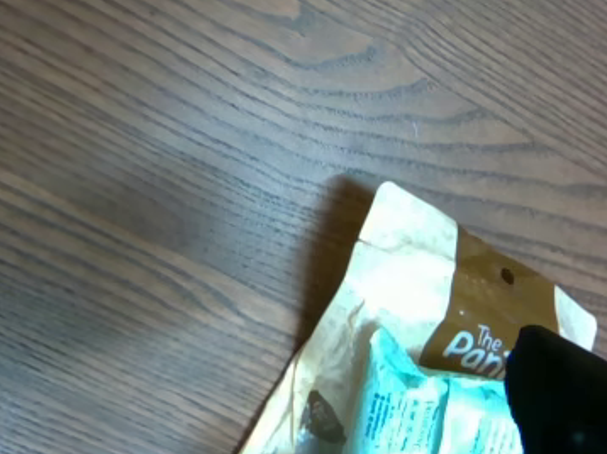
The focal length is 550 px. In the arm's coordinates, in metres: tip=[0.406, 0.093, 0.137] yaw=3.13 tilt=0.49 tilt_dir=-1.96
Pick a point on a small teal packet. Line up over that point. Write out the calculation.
Small teal packet: at (431, 415)
Where the gripper would land: (170, 229)
Offset right in the image ≈ 0.098 m
Offset up in the image ≈ -0.068 m
Image right, in the arm's axes = (cos(yaw), sin(yaw)) = (cos(3.13), sin(3.13)) = (-1.000, 0.012)
Image up, in the arm's axes = (-sin(yaw), cos(yaw)) = (-0.012, -1.000)
Move = offset right * image right + offset up * image up = 0.098 * (-1.000, 0.012) + (-0.068) * (-0.012, -1.000) = (-0.097, 0.069) m
Goal = tip + move = (0.406, 0.093) + (-0.097, 0.069) = (0.309, 0.162) m
Length of the move = sqrt((-0.097)^2 + 0.069^2) = 0.119 m
Lined up before the move (within 0.02 m)? 0.119 >= 0.02, so no
